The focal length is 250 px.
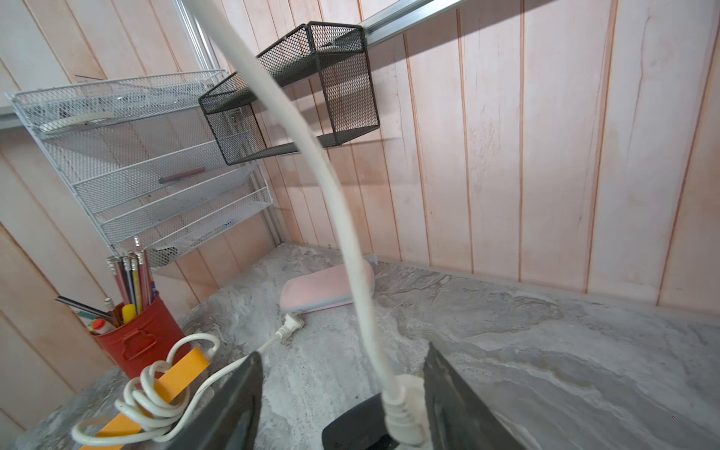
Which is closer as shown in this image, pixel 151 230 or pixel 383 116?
pixel 383 116

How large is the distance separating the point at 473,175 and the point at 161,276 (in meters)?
0.69

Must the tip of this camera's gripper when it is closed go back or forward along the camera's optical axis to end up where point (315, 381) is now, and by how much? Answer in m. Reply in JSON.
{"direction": "forward", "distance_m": 0.238}

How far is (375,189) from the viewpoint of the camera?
20.29 inches

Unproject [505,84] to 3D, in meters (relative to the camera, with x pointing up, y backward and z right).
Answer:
(0.166, -0.326, 0.208)

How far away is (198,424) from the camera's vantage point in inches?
2.46

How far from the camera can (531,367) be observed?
0.897ft

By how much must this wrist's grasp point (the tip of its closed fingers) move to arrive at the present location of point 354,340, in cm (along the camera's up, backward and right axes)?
(-11.3, -27.7, 1.2)

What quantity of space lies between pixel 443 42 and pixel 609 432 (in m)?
0.43

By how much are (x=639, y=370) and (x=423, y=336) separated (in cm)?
20.6

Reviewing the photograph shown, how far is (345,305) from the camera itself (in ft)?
1.45

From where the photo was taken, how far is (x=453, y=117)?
14.87 inches

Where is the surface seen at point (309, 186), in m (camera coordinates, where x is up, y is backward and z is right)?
(0.083, -0.638, -0.093)

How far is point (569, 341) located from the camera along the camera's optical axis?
0.29 m

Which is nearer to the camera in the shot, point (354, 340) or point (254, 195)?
point (354, 340)

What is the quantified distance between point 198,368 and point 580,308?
19.79 inches

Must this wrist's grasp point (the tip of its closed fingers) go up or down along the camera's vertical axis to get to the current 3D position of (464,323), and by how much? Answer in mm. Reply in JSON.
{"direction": "down", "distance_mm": 79}

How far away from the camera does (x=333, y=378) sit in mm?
330

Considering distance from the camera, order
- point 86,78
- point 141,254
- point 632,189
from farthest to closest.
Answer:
point 86,78
point 141,254
point 632,189

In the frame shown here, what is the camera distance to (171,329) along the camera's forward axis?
426mm

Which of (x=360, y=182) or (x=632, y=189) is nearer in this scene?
(x=632, y=189)

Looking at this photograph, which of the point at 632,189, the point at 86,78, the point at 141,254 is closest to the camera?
the point at 632,189

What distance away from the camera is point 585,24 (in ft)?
0.87

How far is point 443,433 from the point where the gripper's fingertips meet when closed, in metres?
0.04

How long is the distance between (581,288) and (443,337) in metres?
0.21

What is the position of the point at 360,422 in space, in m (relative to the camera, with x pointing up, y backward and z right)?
(-0.177, -0.238, 0.014)

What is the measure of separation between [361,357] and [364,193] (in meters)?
0.30
